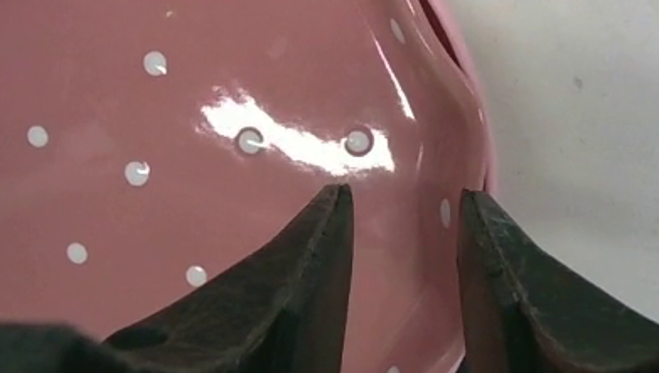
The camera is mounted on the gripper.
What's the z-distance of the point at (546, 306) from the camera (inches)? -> 3.3 in
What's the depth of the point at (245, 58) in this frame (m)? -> 0.197 m
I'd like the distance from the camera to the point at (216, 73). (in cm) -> 20.0 cm
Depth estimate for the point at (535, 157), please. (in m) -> 0.229 m
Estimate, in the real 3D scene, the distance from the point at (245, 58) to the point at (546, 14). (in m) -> 0.092 m
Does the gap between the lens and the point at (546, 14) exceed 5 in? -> Yes
